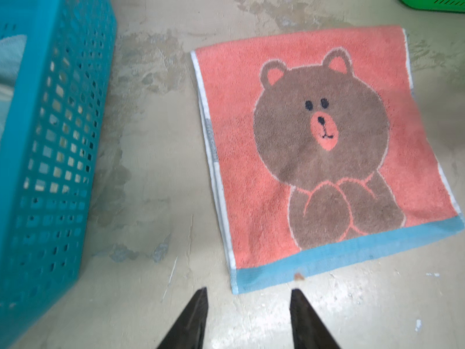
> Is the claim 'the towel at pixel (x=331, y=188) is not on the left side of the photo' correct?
yes
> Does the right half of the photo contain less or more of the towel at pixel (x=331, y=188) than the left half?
more
